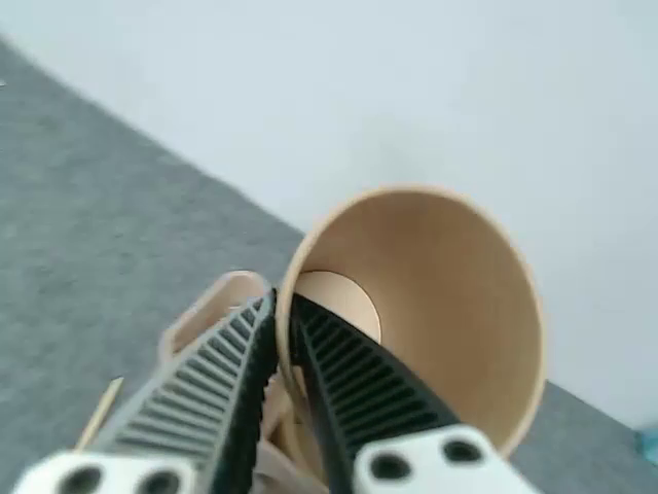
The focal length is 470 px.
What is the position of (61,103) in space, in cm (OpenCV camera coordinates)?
(-23.5, -12.7, 43.0)

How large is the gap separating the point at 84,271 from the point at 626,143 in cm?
42.1

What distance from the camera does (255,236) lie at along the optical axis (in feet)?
1.53

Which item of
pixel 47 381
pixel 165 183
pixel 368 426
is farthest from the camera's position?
pixel 165 183

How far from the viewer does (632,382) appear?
0.51 metres

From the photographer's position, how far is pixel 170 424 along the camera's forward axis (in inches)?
3.24

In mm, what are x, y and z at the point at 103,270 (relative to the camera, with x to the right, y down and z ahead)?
(-172, 22, 376)

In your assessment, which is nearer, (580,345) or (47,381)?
(47,381)

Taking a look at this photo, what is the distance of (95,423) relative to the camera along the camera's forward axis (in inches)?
12.68

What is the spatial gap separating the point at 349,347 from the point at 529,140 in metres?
0.32

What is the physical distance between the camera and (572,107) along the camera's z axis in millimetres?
341

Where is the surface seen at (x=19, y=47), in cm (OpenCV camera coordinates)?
(-29.2, -18.9, 45.5)

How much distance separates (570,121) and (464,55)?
93 millimetres

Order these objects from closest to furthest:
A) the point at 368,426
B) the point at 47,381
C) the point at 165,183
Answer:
1. the point at 368,426
2. the point at 47,381
3. the point at 165,183

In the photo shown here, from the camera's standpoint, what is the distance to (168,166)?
1.488 feet

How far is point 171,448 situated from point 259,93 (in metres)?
0.39

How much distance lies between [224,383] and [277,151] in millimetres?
388

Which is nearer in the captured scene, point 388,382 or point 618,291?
point 388,382

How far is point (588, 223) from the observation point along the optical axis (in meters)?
0.40

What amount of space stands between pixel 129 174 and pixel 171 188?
0.126 feet

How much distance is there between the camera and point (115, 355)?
35.0cm

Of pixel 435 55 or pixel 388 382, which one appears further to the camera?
pixel 435 55

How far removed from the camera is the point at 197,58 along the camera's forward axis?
16.46 inches
